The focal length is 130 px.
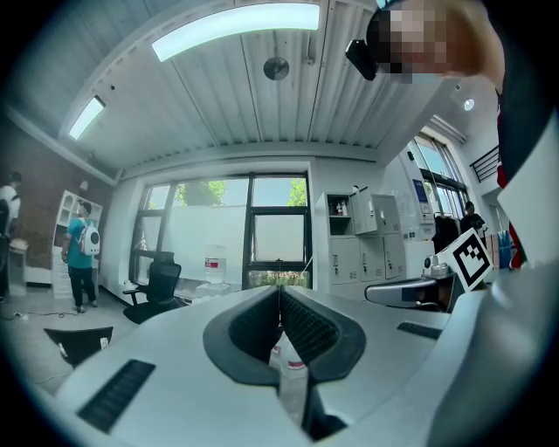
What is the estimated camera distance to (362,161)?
2187mm

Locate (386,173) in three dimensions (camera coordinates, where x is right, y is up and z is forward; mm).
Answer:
(2110, 977, 2126)

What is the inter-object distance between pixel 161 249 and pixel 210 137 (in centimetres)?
243.6

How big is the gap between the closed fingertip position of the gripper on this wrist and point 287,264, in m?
2.082

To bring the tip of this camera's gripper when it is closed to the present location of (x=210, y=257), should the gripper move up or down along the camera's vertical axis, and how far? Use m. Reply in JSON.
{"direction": "down", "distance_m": 0.371}

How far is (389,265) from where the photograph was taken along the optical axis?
3.943ft

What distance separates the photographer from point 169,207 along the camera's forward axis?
245.1 cm

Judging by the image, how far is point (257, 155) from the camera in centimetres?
216.1

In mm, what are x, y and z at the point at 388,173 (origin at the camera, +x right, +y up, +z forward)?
(2157, 983, 2123)

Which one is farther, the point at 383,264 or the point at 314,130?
the point at 314,130

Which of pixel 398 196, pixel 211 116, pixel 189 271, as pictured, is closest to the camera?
pixel 211 116

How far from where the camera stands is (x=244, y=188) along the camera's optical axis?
8.051ft

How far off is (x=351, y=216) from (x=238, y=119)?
206.6 centimetres

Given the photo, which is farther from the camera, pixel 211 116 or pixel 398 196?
pixel 398 196

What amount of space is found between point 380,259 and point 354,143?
2.068m

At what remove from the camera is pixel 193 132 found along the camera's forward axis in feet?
5.753

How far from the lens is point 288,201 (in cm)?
237.5

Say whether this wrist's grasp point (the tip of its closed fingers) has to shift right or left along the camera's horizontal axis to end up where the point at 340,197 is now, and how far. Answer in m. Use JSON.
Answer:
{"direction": "right", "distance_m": 0.722}

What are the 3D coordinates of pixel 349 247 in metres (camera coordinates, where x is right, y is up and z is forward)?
(0.729, -0.261, 1.280)

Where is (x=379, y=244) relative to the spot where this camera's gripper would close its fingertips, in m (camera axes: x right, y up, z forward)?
(1.103, -0.187, 1.160)

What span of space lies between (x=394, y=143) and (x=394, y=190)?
0.875 metres

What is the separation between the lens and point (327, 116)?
5.260 feet

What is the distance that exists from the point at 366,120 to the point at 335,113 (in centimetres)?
52.8

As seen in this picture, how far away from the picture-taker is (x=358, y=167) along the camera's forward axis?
7.098 ft

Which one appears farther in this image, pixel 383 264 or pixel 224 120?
pixel 224 120

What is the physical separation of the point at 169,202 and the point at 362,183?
12.942 feet

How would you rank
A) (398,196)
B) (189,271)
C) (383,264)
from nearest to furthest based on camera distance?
(383,264), (398,196), (189,271)
